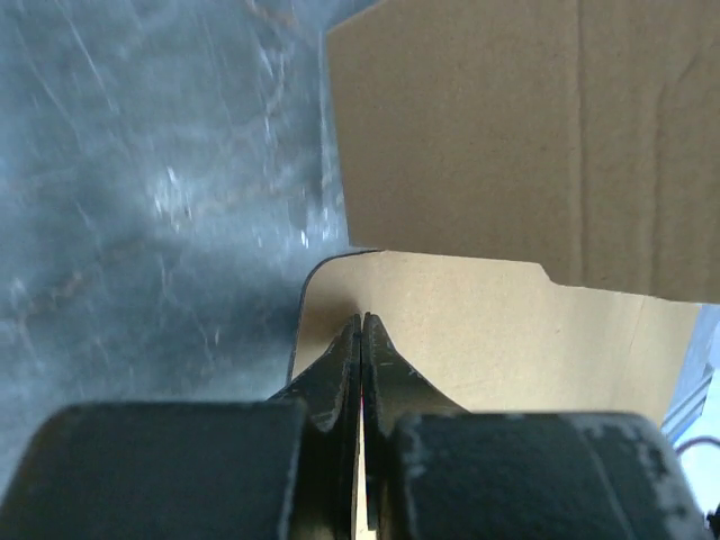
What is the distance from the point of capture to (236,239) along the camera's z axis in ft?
0.391

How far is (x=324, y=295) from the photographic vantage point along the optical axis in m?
0.143

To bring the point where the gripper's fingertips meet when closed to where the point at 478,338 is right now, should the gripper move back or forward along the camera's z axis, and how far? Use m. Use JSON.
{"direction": "forward", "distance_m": 0.055}

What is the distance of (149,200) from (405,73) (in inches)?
2.62

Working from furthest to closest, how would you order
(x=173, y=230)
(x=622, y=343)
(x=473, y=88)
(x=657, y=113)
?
(x=622, y=343), (x=173, y=230), (x=473, y=88), (x=657, y=113)

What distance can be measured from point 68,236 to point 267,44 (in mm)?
66

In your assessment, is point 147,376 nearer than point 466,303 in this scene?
Yes

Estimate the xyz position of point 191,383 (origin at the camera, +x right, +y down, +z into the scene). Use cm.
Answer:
(-4.8, 3.1, 12.1)

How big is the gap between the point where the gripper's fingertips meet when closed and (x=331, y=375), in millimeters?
55

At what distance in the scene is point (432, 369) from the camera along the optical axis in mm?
187

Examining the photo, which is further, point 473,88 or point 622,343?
point 622,343

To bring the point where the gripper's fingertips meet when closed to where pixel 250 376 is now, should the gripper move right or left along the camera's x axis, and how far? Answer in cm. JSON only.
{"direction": "left", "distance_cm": 3.3}

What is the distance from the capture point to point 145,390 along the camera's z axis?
0.114 m

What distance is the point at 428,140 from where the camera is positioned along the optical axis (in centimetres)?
10.0

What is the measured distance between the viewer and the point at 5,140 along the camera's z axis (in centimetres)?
8.4

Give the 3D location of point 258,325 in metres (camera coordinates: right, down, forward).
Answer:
(-0.032, 0.016, 0.130)

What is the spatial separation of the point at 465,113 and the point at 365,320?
0.248 feet

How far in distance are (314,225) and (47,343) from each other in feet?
0.239

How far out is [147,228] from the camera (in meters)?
0.104

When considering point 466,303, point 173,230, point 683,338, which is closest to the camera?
point 173,230

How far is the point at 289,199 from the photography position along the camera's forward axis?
0.126 meters

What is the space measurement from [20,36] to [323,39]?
0.068m

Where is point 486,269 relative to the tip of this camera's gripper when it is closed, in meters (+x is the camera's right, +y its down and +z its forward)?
(0.055, -0.020, 0.046)

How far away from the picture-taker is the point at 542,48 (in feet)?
0.237

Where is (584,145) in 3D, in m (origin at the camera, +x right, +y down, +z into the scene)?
(0.036, -0.021, 0.072)

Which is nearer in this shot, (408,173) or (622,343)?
(408,173)

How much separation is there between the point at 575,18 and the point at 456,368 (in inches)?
6.12
